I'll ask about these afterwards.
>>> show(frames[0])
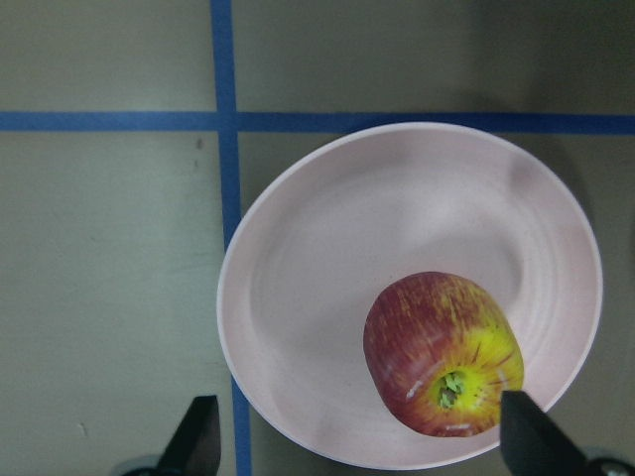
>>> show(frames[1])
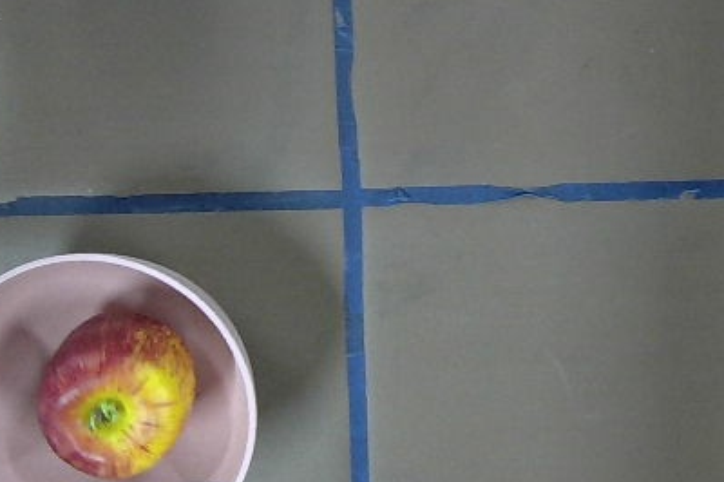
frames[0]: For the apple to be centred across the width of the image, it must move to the left.
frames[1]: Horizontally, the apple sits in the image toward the left.
